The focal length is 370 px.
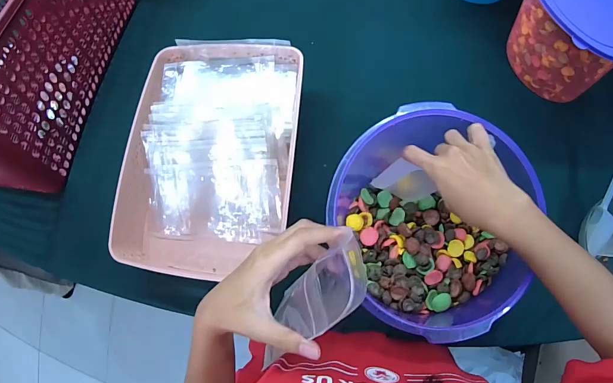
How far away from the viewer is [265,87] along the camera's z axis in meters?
0.49

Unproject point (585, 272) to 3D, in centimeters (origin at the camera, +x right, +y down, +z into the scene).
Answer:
(23.5, 7.3, 23.8)

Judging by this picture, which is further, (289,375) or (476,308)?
(476,308)

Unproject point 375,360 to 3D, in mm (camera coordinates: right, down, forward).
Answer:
(61, 154, 303)

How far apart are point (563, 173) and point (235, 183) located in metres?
0.50

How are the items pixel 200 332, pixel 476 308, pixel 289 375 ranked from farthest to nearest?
pixel 476 308
pixel 200 332
pixel 289 375

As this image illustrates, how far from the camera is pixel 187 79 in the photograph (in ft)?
1.62

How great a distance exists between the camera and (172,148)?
467 mm

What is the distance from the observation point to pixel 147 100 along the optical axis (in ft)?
1.56

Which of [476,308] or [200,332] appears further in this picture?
[476,308]

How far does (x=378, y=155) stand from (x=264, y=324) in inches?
12.07

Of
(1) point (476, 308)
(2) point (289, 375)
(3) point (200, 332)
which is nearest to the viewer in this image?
(2) point (289, 375)

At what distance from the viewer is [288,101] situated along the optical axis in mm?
469

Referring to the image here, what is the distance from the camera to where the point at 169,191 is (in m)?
0.47

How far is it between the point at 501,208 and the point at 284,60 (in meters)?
0.36

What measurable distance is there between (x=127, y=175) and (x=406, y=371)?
409 millimetres

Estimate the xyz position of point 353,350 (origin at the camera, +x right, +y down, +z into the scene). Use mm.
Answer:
(43, 150, 320)

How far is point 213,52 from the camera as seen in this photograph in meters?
0.51

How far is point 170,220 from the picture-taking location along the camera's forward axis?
486 mm

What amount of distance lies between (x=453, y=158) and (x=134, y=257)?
40.8 centimetres

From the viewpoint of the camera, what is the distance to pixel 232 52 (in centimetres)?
50.4

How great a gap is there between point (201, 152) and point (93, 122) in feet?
0.84
